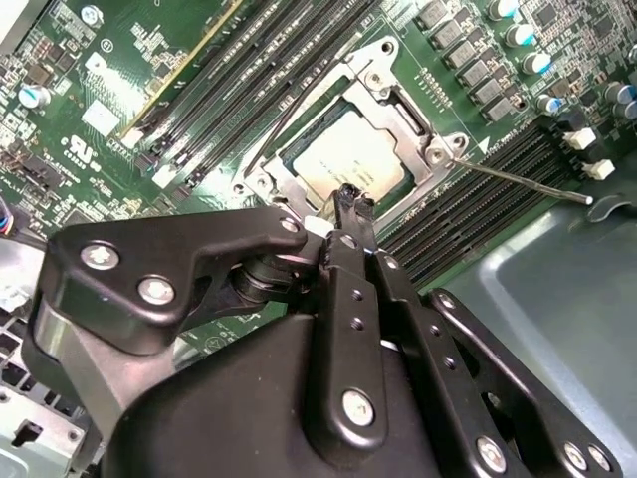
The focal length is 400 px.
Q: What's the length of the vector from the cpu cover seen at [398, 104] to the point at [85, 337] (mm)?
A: 154 mm.
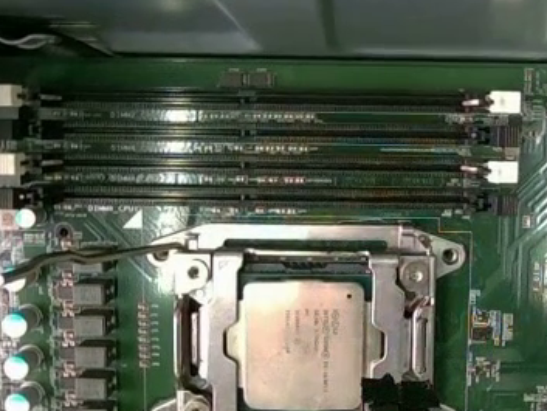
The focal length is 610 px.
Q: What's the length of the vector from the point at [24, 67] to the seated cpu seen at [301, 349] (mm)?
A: 126 mm.
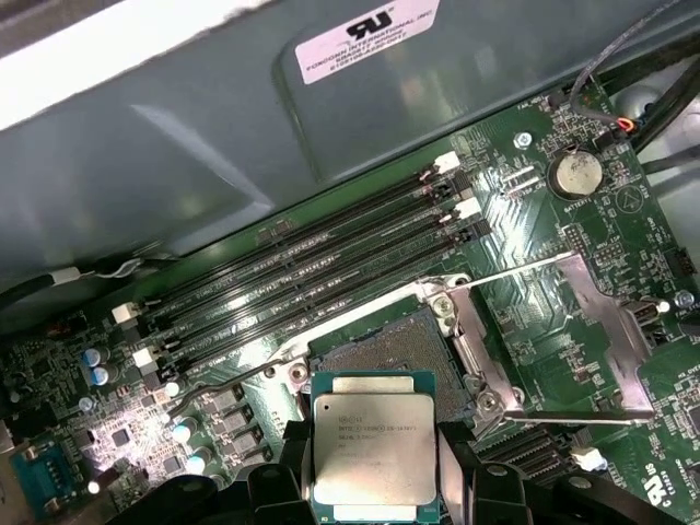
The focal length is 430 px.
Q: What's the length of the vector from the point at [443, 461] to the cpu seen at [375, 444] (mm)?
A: 23 mm.
